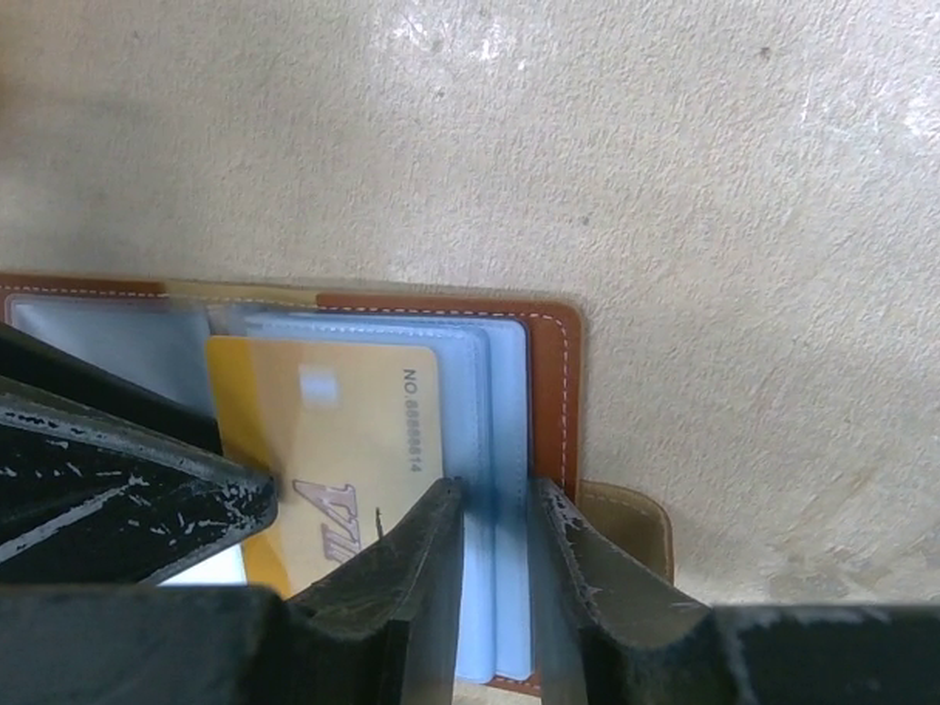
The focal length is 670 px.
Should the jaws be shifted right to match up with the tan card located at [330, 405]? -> no
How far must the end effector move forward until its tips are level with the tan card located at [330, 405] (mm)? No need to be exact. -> 18
